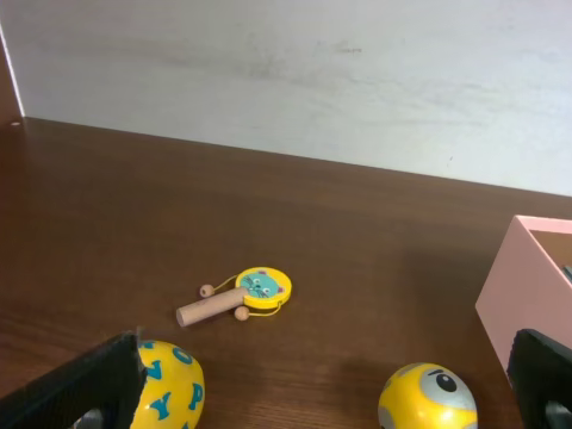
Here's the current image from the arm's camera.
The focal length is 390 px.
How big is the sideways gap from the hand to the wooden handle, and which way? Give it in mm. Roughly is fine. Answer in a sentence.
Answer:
Relative to the jaws, the side-to-side position of the wooden handle is 97 millimeters to the left.
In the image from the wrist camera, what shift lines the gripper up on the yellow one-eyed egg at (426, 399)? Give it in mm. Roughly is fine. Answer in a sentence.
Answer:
Along its own axes, the gripper should go toward the yellow one-eyed egg at (426, 399) by 54 millimeters to the right and 115 millimeters down.
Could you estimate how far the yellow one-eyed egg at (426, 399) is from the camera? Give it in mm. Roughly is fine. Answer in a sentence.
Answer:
Measured from the camera, the yellow one-eyed egg at (426, 399) is 216 millimeters away.
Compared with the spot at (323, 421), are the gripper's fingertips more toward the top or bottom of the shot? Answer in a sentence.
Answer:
The gripper's fingertips are closer to the top edge than the spot at (323, 421).
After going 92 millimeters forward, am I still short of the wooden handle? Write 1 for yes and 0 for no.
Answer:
1
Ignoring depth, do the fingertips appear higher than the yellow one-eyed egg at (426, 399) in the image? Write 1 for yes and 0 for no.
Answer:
1.
